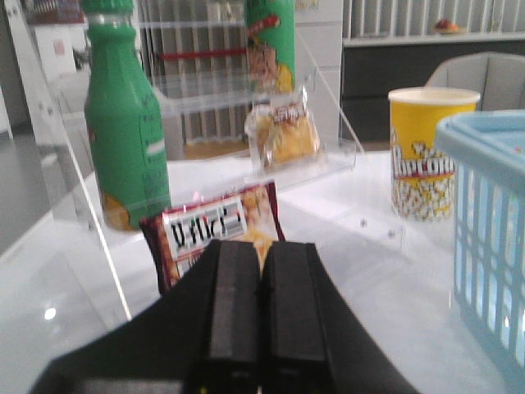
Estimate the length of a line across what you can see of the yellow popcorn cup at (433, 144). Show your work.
Actual size ~ 20.3 cm
Edge pixels: (433, 88), (433, 220)
Size in the image = 220 - 88 = 132 px
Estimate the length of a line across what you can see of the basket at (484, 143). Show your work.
Actual size ~ 21.1 cm
Edge pixels: (479, 112), (479, 341)
Size in the image = 341 - 112 = 229 px
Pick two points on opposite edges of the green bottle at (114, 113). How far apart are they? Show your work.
Actual size ~ 6.3 cm
Edge pixels: (85, 118), (159, 106)
Size in the image = sqrt((159 - 85)**2 + (118 - 106)**2) = 75 px
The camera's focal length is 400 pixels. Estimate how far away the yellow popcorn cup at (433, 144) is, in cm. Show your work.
Distance = focal length * actual size / size in the image = 400 * 20.3 / 132 = 61.5 cm
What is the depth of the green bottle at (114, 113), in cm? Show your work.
Distance = focal length * actual size / size in the image = 400 * 6.3 / 75 = 33.6 cm
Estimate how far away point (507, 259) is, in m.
0.307
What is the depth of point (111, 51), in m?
0.336
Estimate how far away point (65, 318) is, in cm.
42.7
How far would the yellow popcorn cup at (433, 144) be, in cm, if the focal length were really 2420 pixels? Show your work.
Distance = focal length * actual size / size in the image = 2420 * 20.3 / 132 = 372.2 cm
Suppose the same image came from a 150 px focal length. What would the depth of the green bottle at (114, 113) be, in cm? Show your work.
Distance = focal length * actual size / size in the image = 150 * 6.3 / 75 = 12.6 cm
